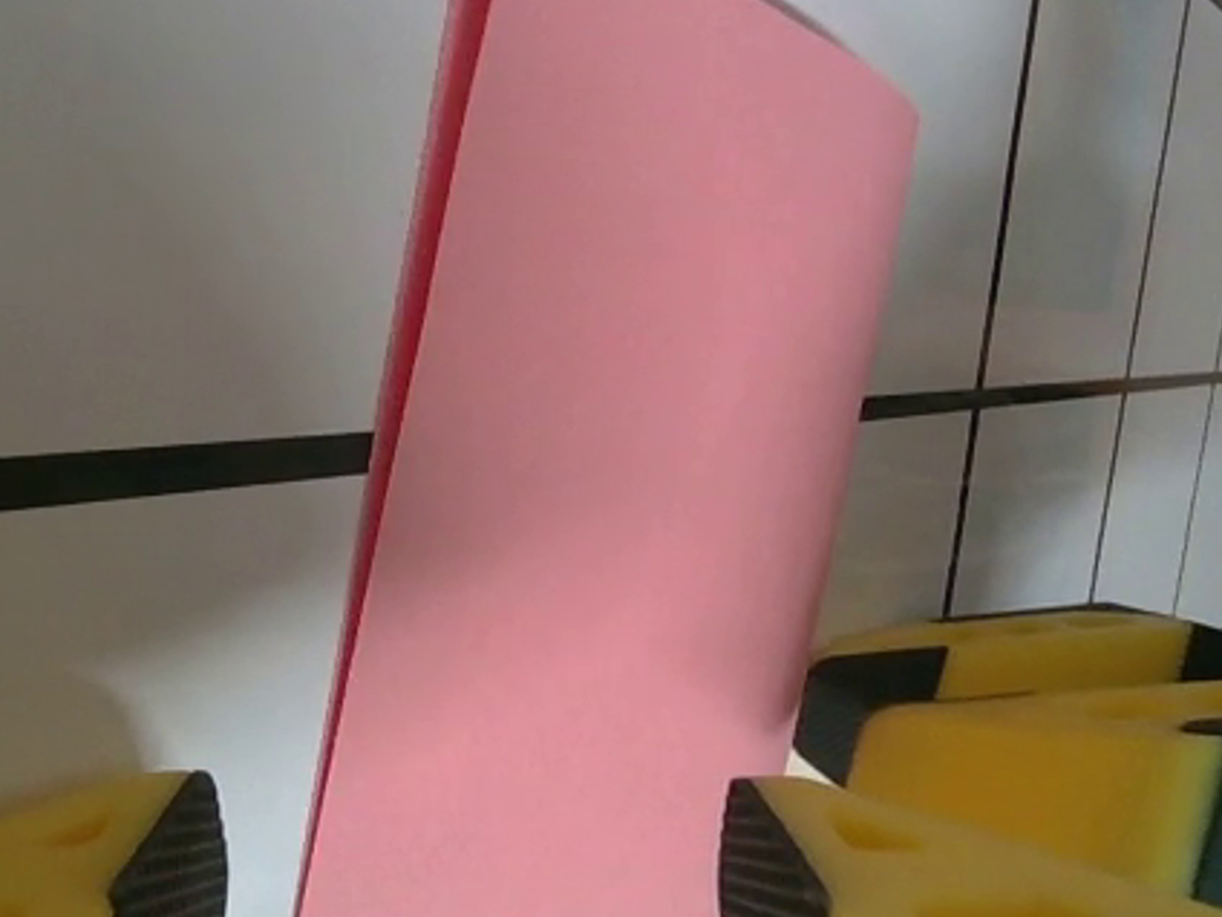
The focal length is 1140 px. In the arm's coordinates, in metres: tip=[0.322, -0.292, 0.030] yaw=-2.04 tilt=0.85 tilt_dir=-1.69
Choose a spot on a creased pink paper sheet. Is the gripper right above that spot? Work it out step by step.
Creased pink paper sheet: pixel (670, 243)
Spot straight below the gripper: (311, 743)
Gap right in the picture: about 0.055 m
Gap up in the picture: about 0.045 m
Picture right, in the arm's axes = (cos(yaw), sin(yaw)) = (cos(-2.04), sin(-2.04)) = (-0.452, -0.892)
Picture up, in the arm's axes = (-sin(yaw), cos(yaw)) = (0.892, -0.452)
Move = gap right * picture right + gap up * picture up = 0.055 * (-0.452, -0.892) + 0.045 * (0.892, -0.452) = (0.015, -0.069) m
New position = tip + move = (0.322, -0.292) + (0.015, -0.069) = (0.337, -0.361) m
Length of the move = sqrt(0.015^2 + (-0.069)^2) = 0.071 m
Lined up (within 0.02 m)? 0.071 >= 0.02, so no
